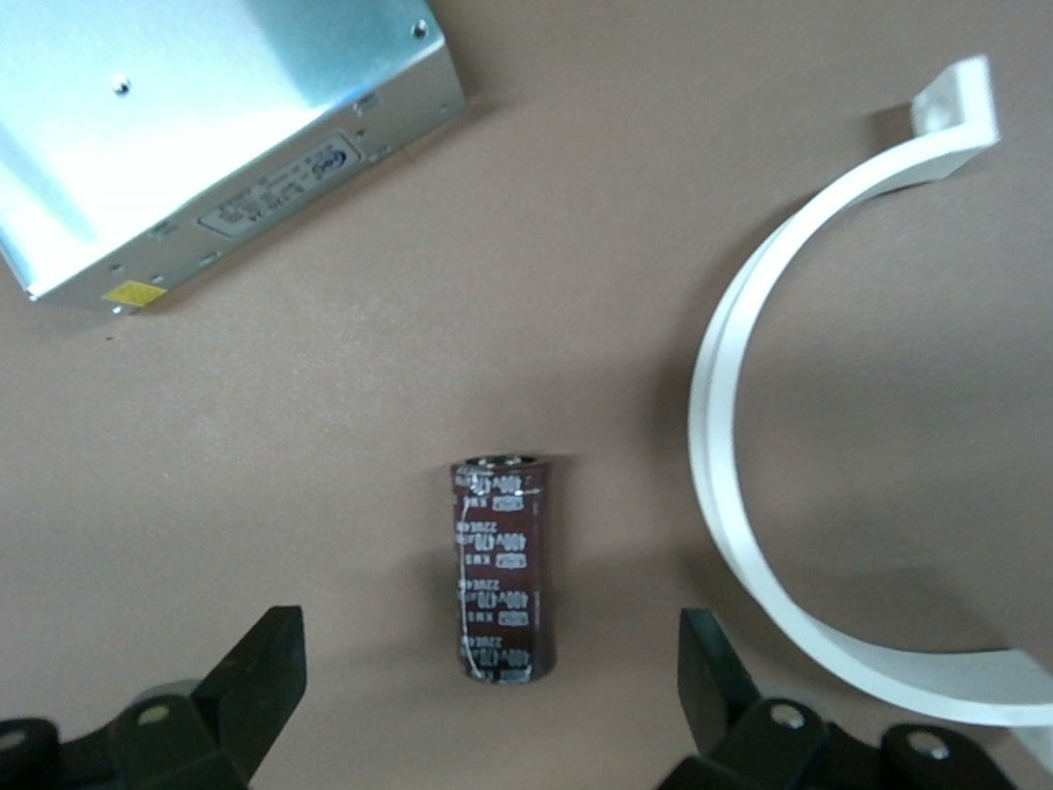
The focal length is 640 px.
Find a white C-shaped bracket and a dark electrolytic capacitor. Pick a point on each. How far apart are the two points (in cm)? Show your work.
White C-shaped bracket: pixel (999, 687), depth: about 18.2 cm
Dark electrolytic capacitor: pixel (499, 489), depth: about 17.5 cm
Difference in the image plane: about 15.4 cm
Depth difference = 18.2 - 17.5 = 0.7 cm
Straight-line distance = sqrt(difference in the image plane^2 + depth difference^2) = sqrt(15.4^2 + 0.7^2) = 15.4 cm
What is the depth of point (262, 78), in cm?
16.3
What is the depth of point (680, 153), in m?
0.197
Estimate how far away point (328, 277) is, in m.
0.203
